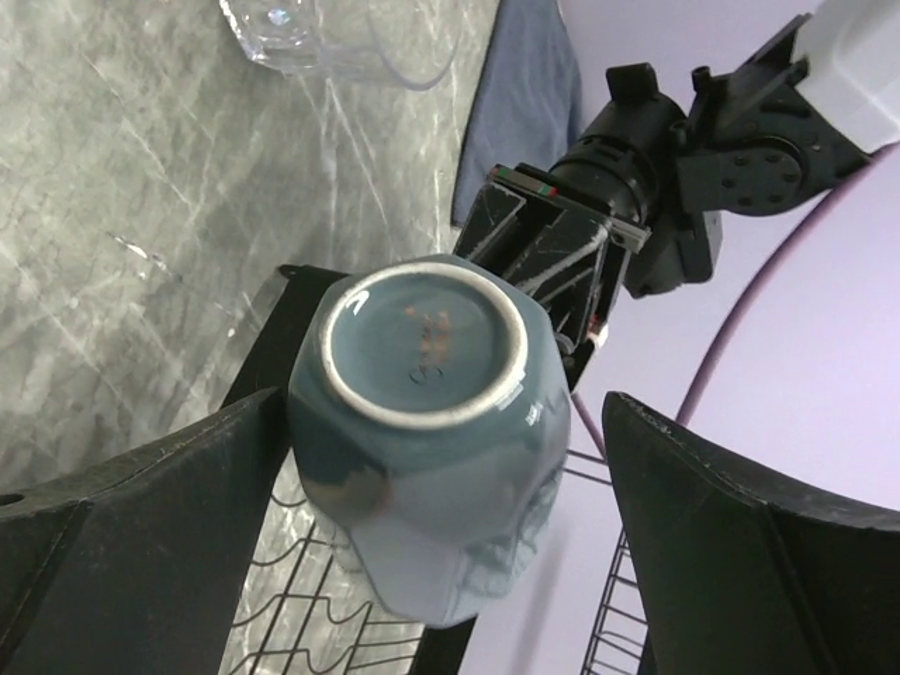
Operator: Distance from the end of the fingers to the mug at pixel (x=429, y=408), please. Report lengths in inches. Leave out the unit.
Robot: 1.3
